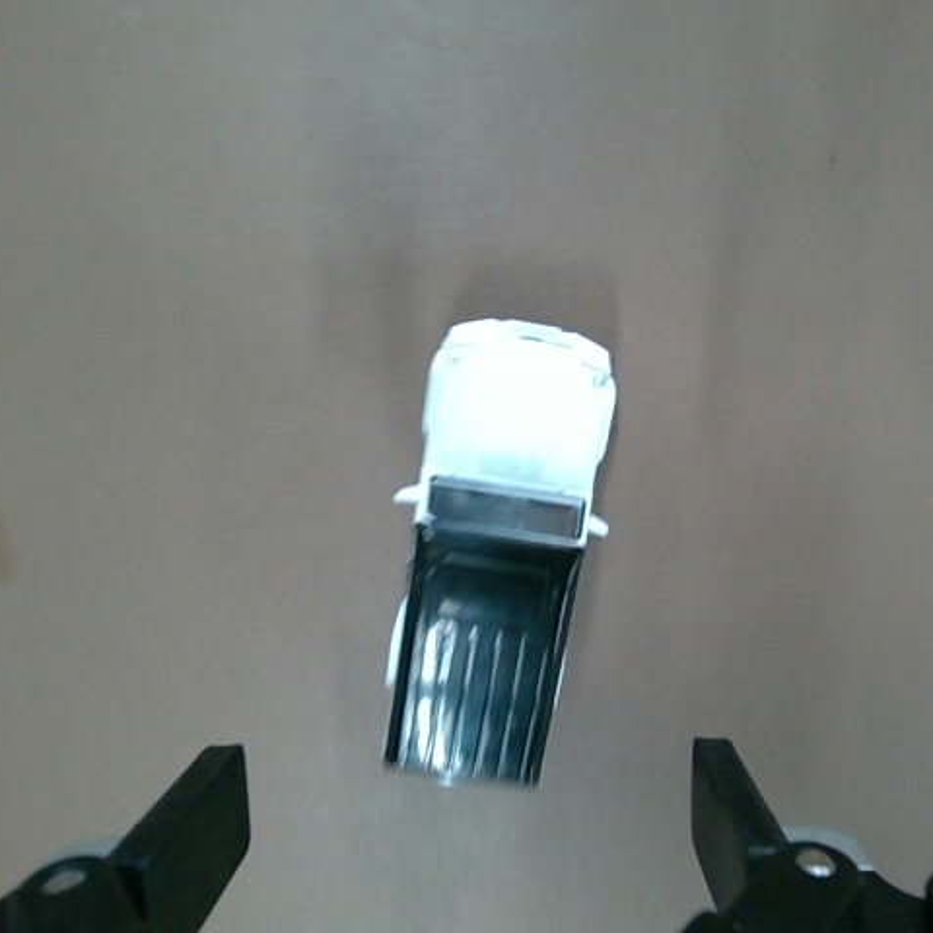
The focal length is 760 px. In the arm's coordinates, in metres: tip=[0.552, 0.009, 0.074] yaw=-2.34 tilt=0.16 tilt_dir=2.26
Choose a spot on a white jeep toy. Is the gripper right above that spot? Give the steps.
White jeep toy: pixel (494, 584)
Going straight down, the gripper lands at: (483, 684)
Gap right in the image ~ 0.003 m
Gap up in the image ~ 0.027 m
Image right, in the arm's axes = (cos(yaw), sin(yaw)) = (cos(-2.34), sin(-2.34)) = (-0.696, -0.718)
Image up, in the arm's axes = (-sin(yaw), cos(yaw)) = (0.718, -0.696)
Move = gap right * image right + gap up * image up = 0.003 * (-0.696, -0.718) + 0.027 * (0.718, -0.696) = (0.017, -0.021) m
Target = tip + move = (0.552, 0.009) + (0.017, -0.021) = (0.569, -0.012) m
Distance to move = sqrt(0.017**2 + (-0.021)**2) = 0.027 m
Lined up (within 0.02 m)? 0.027 >= 0.02, so no
